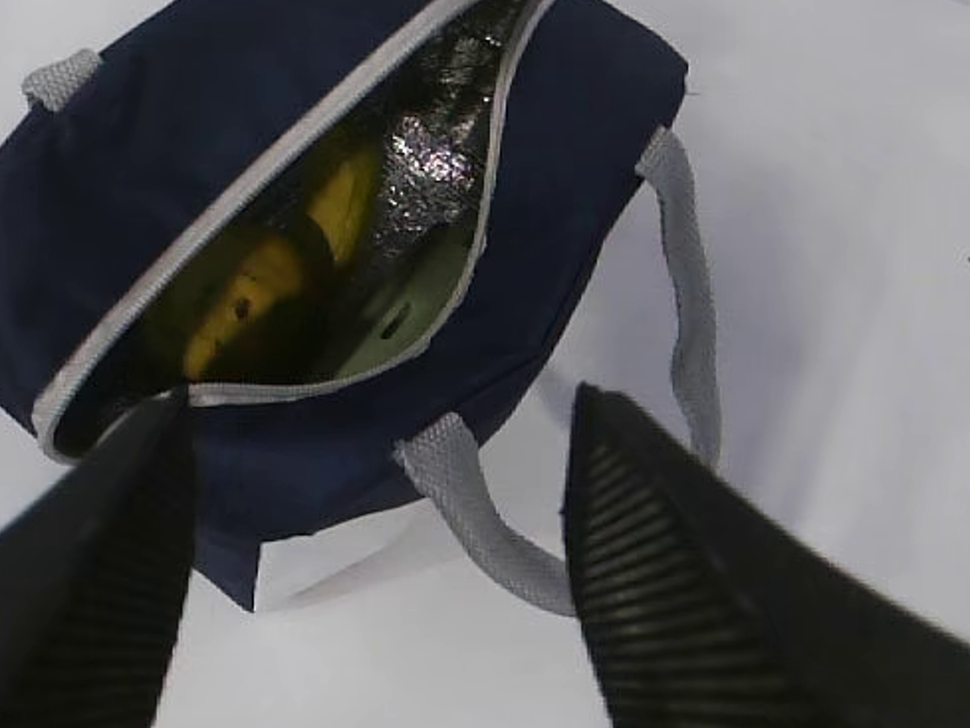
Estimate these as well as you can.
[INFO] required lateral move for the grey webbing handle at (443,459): Right
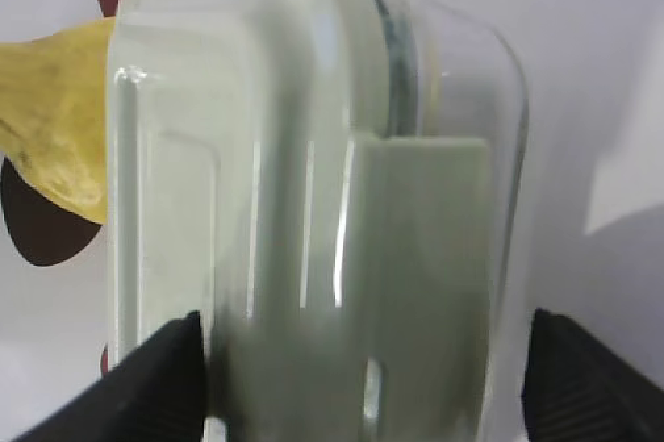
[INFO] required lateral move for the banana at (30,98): Left
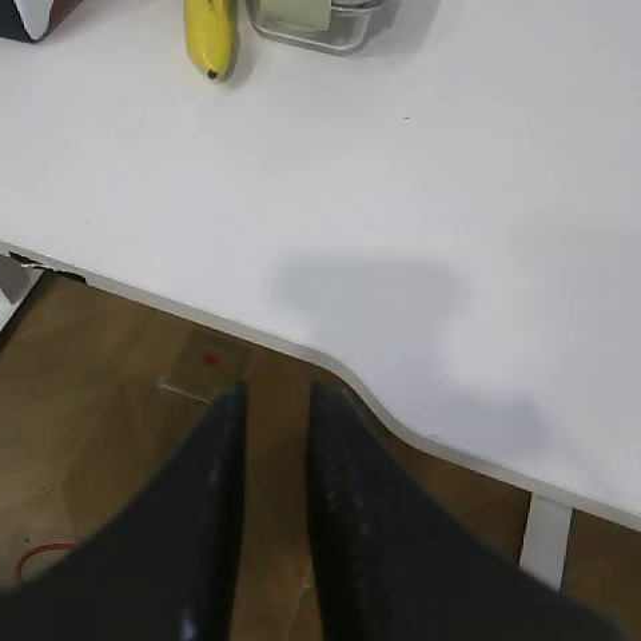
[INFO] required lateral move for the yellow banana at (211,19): Left
